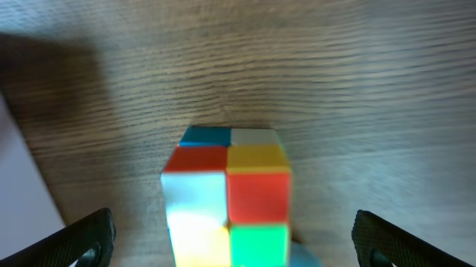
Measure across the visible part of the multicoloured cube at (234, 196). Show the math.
Actual size ~ 4.8 cm
Endpoints: (164, 196), (289, 196)
Size in the image = 289 - 164 = 125 px
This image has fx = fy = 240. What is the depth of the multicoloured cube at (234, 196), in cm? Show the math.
Distance from the camera = focal length * actual size / size in the image = 240 * 4.8 / 125 = 9.2 cm
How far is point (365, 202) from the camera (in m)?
0.152
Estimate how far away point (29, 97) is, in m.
0.128
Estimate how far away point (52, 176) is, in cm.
14.4
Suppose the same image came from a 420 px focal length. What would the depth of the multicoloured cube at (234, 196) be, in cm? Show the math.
Distance from the camera = focal length * actual size / size in the image = 420 * 4.8 / 125 = 16.1 cm
